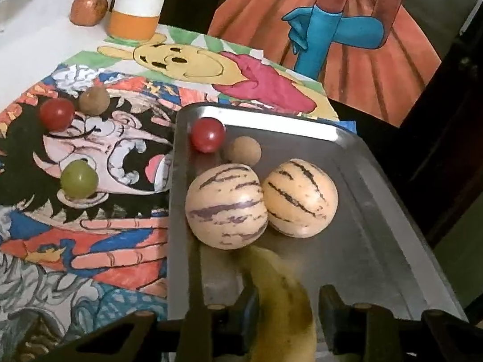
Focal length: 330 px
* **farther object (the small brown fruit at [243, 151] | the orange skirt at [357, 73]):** the orange skirt
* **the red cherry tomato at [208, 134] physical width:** 0.030 metres
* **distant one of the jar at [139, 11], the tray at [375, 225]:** the jar
